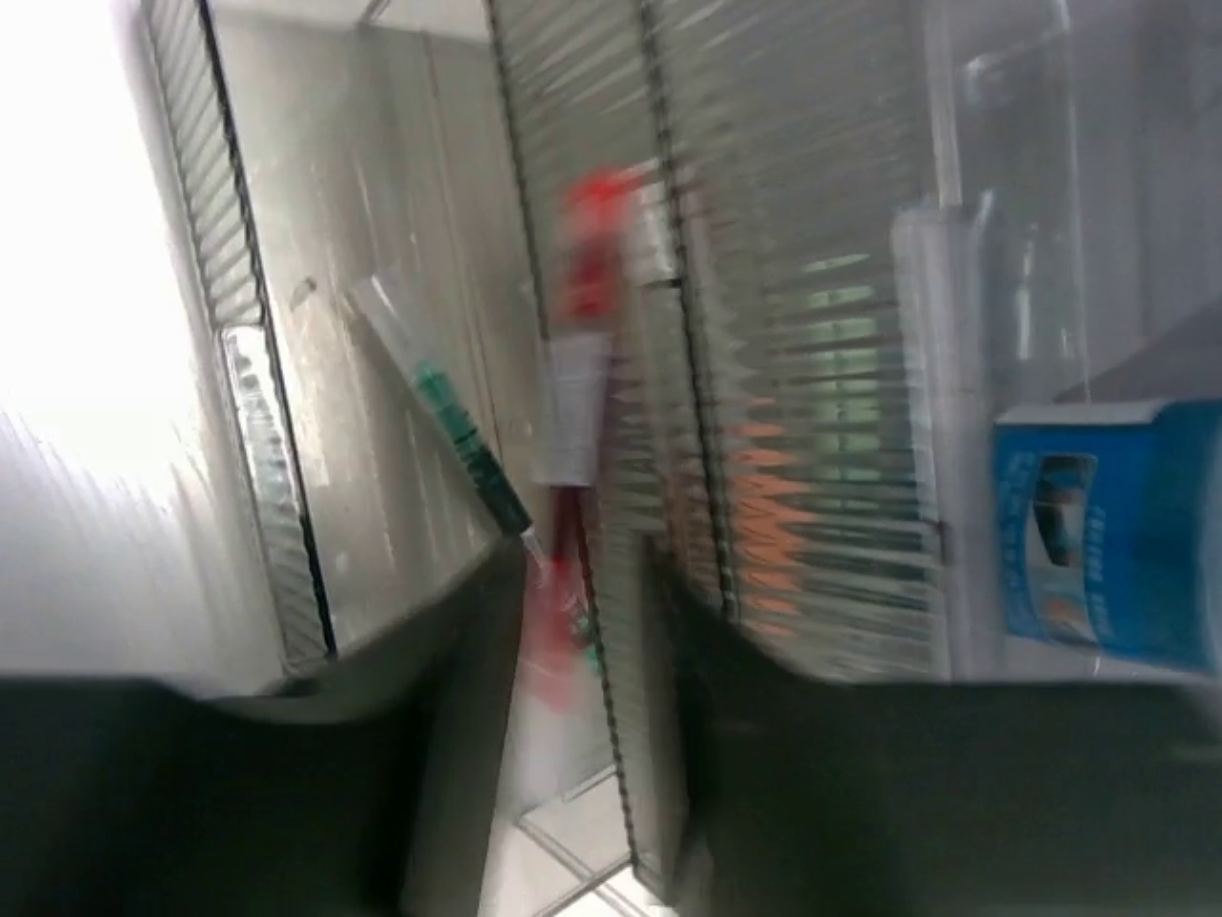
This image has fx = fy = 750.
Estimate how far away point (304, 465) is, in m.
0.203
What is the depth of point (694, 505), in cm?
14.8
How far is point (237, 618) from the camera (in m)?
0.194
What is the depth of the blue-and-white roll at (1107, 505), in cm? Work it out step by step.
Real span ≈ 6.1 cm
Edges: (1107, 404), (1107, 654)
Span in the image = 654 - 404 = 250 px
Depth = focal length × real span / span in the image = 750 × 6.1 / 250 = 18.3 cm
